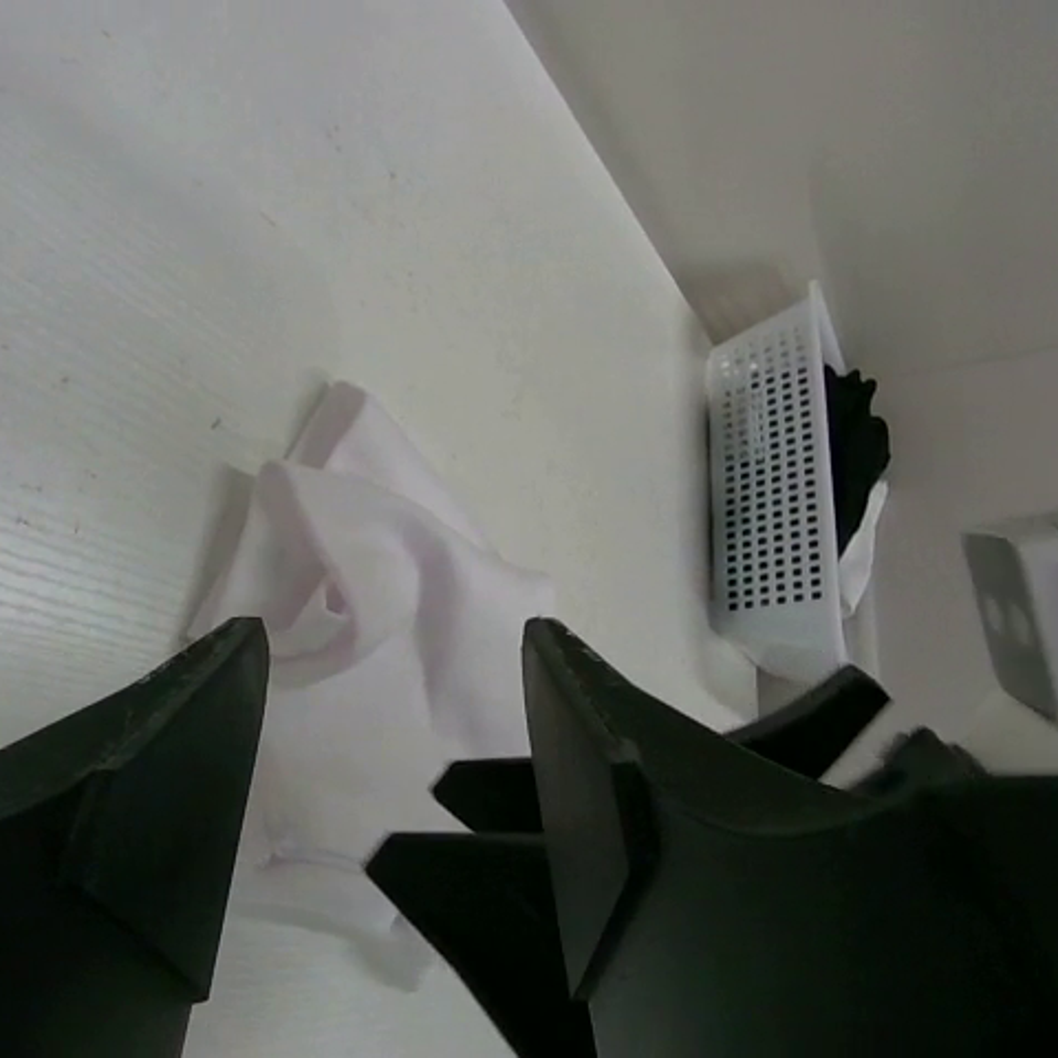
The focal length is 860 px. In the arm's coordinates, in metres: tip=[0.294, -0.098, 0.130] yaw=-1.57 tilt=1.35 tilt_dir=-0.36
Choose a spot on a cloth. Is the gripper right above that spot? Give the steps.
Cloth: at (393, 611)
Going straight down, the gripper lands at: (5, 680)
Gap right in the picture ≈ 0.136 m
Gap up in the picture ≈ 0.037 m
Picture right, in the arm's axes = (cos(yaw), sin(yaw)) = (cos(-1.57), sin(-1.57)) = (0.001, -1.000)
Picture up, in the arm's axes = (-sin(yaw), cos(yaw)) = (1.000, 0.001)
Move = gap right · picture right + gap up · picture up = 0.136 · (0.001, -1.000) + 0.037 · (1.000, 0.001) = (0.037, -0.136) m
New position = tip + move = (0.294, -0.098) + (0.037, -0.136) = (0.331, -0.234) m
Distance to move = √(0.037² + (-0.136)²) = 0.141 m
Lined up (within 0.02 m)? 0.141 ≥ 0.02, so no
